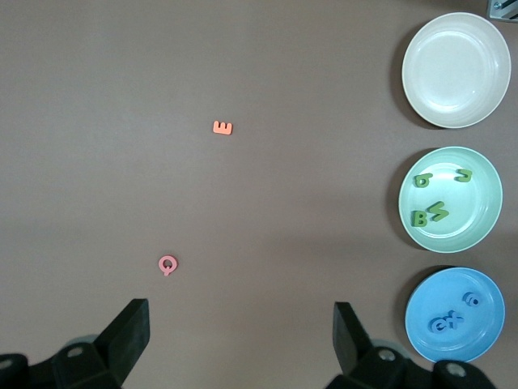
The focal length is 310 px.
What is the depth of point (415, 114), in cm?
57.8
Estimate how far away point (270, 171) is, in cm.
57.6
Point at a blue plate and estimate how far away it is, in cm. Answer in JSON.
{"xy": [477, 328], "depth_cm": 62.5}
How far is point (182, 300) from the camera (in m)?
0.595
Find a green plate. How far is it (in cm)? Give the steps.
Position in the image: (477, 199)
Edge pixels: (450, 147), (450, 252)
Span in the image = 252 - 147 = 105 px
True span ~ 19.8 cm
Distance = focal length * true span / span in the image = 310 * 19.8 / 105 = 58.5 cm
